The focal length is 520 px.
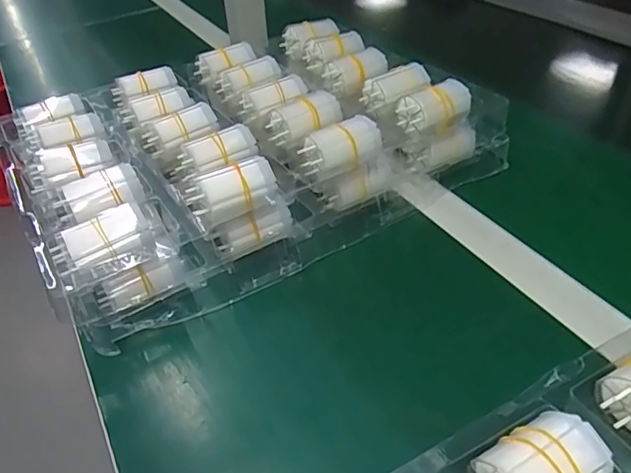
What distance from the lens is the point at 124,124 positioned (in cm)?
48.4

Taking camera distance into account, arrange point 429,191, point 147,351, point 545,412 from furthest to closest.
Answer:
point 429,191
point 147,351
point 545,412

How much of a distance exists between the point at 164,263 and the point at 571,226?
1.535 meters

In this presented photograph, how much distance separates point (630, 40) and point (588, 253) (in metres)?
0.600

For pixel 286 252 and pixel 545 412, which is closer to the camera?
pixel 545 412

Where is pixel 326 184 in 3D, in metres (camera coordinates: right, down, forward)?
(0.008, -0.042, 0.425)

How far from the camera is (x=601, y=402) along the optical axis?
0.309 meters

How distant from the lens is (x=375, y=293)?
18.01 inches

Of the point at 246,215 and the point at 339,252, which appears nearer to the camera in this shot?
the point at 246,215

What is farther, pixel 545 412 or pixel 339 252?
pixel 339 252

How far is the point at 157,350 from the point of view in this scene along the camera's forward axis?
380 mm

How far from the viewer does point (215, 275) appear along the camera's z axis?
1.324 ft

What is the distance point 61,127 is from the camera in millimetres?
449

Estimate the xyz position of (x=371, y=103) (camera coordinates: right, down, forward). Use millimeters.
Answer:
(52, -126, 497)

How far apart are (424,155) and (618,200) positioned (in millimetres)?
1317

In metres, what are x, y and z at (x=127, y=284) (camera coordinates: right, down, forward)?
(-0.136, 0.035, 0.366)

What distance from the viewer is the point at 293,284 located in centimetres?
41.8

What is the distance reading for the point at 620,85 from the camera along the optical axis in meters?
1.332

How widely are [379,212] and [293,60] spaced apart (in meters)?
0.242

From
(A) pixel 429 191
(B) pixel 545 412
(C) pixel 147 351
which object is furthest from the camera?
(A) pixel 429 191

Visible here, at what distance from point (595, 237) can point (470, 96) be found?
4.268 ft

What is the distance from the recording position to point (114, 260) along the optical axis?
0.345 meters

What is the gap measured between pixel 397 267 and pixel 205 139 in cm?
19.7
